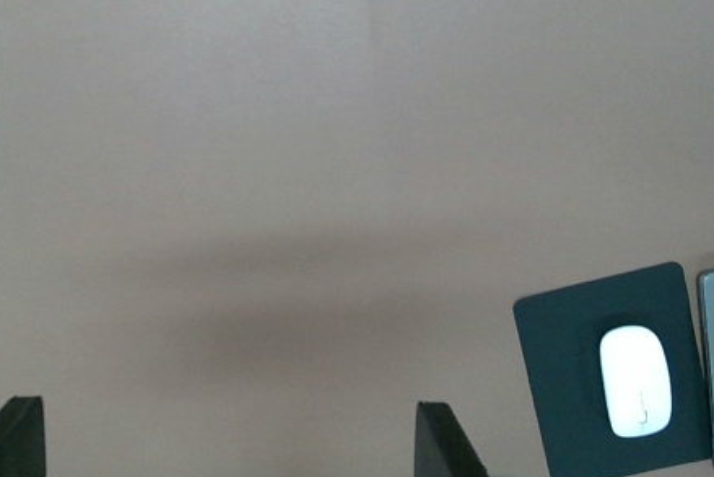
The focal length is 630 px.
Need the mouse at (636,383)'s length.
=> 0.110 meters
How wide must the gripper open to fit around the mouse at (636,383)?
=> 0.060 meters
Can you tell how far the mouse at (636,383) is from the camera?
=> 0.592 meters
